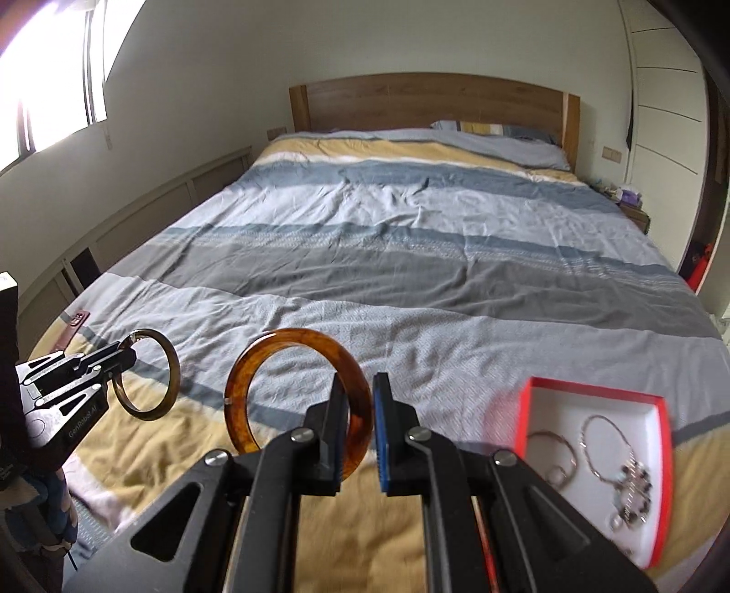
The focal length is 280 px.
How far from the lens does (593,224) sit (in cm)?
58.5

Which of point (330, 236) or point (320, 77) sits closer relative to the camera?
point (330, 236)

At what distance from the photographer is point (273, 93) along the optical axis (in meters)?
1.470

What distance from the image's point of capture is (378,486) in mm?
206

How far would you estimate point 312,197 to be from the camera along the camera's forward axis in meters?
0.773

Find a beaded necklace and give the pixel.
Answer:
[631,483]

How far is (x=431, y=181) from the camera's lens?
0.837 meters

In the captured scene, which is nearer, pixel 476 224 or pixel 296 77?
pixel 476 224

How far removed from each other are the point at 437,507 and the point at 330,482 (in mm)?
27

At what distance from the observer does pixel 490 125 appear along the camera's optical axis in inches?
47.85

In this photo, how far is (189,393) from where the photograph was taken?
11.42 inches

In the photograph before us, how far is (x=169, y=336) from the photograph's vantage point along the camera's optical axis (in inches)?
14.29

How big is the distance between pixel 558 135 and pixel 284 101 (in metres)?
1.794

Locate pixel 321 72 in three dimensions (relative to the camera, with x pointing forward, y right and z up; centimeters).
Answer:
(131.9, -25.6, 151.2)

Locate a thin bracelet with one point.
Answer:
(555, 449)

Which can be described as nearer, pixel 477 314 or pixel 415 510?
pixel 415 510

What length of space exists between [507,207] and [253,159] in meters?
1.943

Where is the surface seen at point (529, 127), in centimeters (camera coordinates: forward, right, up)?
(116.9, 97.9, 105.1)

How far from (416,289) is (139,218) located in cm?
149.6
